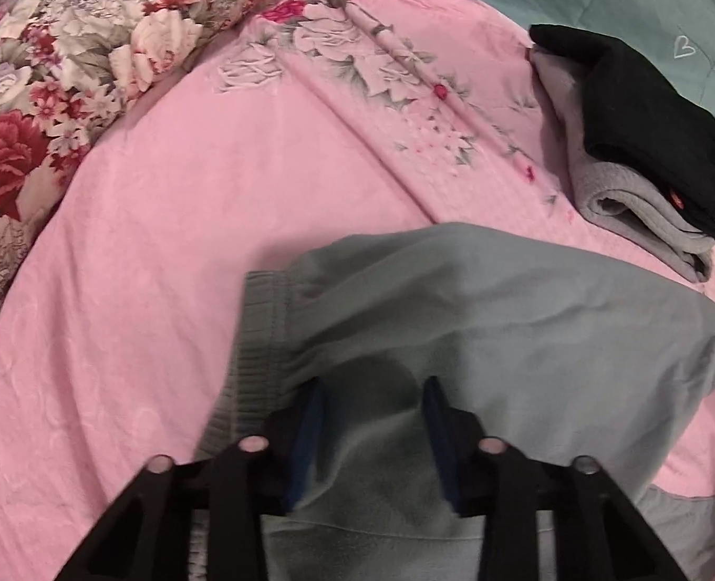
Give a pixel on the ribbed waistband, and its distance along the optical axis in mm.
x=255, y=336, 119 millimeters
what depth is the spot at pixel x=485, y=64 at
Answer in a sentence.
The picture puts the spot at pixel x=485, y=64 at a depth of 238 millimeters.
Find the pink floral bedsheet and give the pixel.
x=160, y=262
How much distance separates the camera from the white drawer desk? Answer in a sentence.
I'd need a view that shows the white drawer desk, and this one doesn't.
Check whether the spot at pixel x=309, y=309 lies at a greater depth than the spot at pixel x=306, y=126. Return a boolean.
False
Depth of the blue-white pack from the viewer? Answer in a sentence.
I can't find the blue-white pack in this picture.
